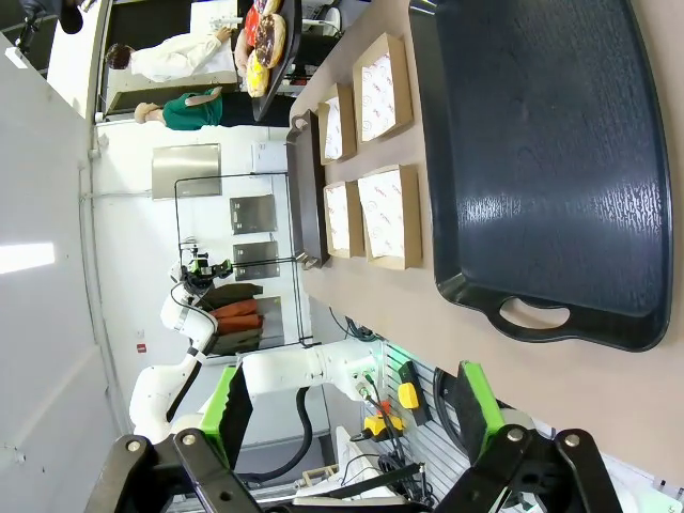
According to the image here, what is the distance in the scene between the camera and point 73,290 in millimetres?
2842

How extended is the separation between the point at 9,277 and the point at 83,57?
2.501 metres

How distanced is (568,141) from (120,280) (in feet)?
13.397

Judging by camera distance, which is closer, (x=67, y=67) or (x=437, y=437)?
(x=437, y=437)

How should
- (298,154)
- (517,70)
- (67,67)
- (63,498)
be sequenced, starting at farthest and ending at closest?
(67,67)
(63,498)
(298,154)
(517,70)

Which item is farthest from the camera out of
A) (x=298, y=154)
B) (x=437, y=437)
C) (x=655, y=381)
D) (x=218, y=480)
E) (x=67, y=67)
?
(x=67, y=67)

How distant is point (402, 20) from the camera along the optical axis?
1.580 feet

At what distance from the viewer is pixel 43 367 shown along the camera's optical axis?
2.103m

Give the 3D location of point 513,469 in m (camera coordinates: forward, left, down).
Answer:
(0.080, -0.042, 0.050)

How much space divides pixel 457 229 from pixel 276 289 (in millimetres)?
3746

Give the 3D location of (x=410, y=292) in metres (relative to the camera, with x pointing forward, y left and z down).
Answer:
(0.569, -0.101, 0.041)

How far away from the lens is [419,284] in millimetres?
540

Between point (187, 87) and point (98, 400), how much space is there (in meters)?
3.277

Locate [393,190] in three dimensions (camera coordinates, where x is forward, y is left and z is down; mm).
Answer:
(540, -73, -105)

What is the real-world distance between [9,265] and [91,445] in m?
1.758

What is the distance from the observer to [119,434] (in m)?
3.364

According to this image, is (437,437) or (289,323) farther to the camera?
(289,323)

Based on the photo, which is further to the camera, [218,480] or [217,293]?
[217,293]

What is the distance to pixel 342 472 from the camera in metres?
1.243

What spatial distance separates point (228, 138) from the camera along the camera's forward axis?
373.6cm

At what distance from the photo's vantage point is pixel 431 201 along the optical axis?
17.42 inches

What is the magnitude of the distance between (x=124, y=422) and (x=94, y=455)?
3.052ft

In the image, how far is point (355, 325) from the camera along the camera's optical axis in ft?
3.643
